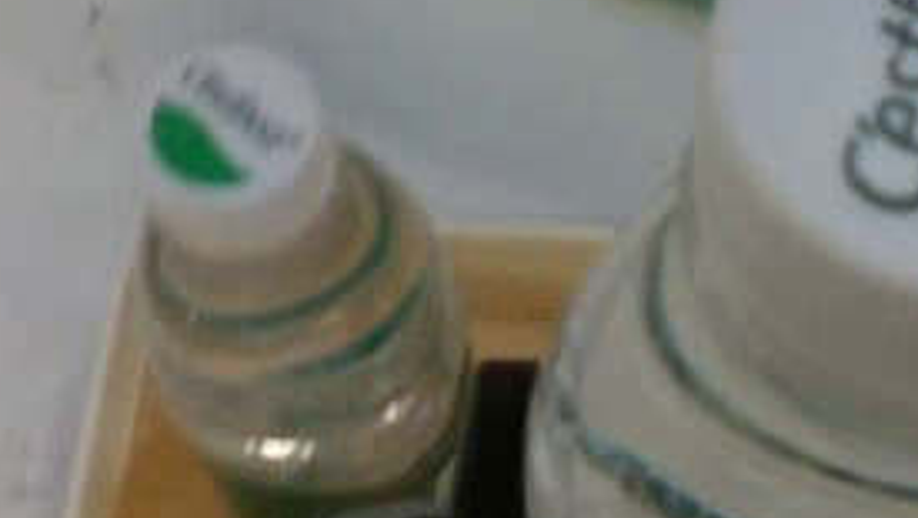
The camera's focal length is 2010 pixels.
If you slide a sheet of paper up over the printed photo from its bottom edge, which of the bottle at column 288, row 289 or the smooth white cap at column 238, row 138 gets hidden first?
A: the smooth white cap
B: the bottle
B
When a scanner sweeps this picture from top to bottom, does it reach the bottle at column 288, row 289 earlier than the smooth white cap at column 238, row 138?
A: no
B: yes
A
